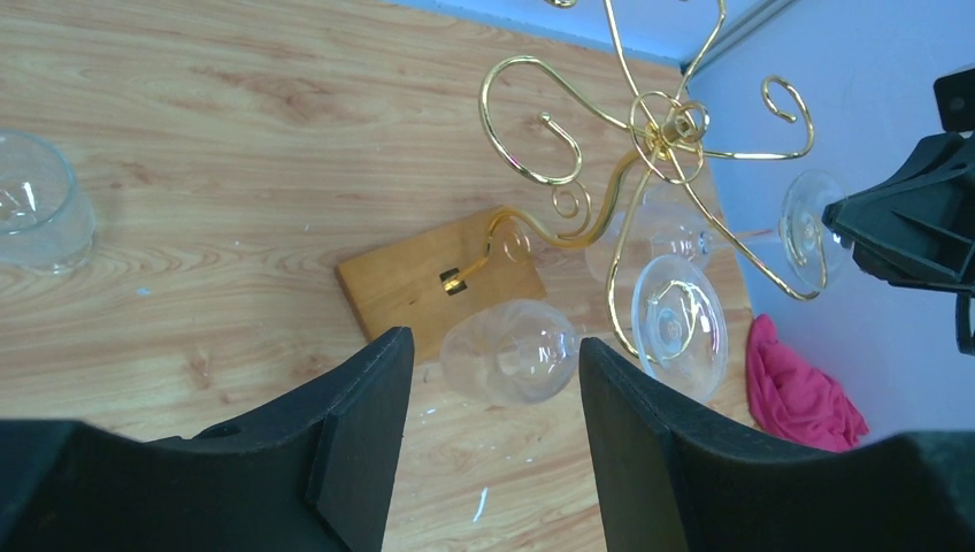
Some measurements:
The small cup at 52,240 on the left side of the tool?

yes

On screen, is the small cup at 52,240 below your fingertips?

no

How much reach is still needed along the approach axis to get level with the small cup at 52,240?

14.1 centimeters

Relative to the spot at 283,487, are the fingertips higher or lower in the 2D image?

higher

